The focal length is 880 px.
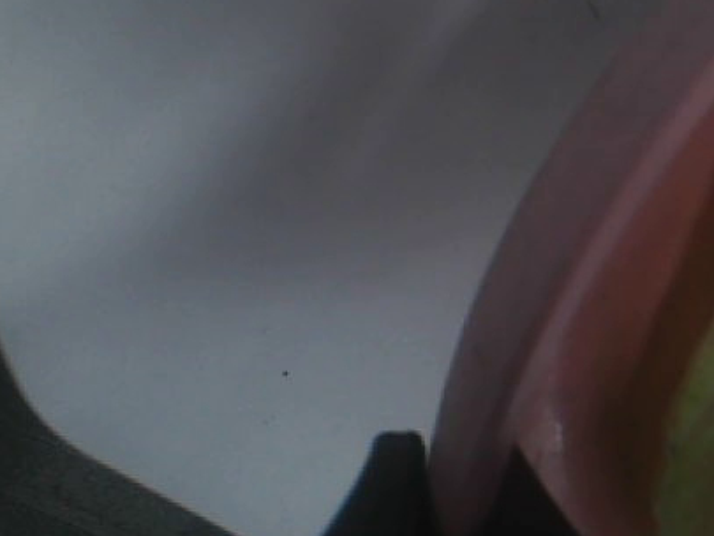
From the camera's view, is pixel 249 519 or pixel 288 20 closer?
pixel 288 20

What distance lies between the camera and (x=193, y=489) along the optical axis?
22.8cm

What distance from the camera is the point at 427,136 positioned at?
208 millimetres

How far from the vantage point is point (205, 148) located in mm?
194

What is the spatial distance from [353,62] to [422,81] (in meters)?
0.017

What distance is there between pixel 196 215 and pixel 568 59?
0.316 feet

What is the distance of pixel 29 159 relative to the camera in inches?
7.29

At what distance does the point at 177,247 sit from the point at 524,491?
12.4 cm

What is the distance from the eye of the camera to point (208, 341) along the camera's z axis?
213mm

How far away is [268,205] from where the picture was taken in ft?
0.667

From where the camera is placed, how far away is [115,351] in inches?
8.17

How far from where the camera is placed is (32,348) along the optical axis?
20.2cm

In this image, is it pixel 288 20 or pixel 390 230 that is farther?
pixel 390 230

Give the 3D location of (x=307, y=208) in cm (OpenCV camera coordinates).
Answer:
(-1.1, -1.4, 20.6)

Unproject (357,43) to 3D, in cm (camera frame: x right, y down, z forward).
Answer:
(0.0, -4.9, 19.4)

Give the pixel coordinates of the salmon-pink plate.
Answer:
(577, 282)

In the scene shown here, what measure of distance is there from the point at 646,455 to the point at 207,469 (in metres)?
0.131

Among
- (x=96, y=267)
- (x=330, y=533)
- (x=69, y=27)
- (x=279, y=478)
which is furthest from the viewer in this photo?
(x=279, y=478)
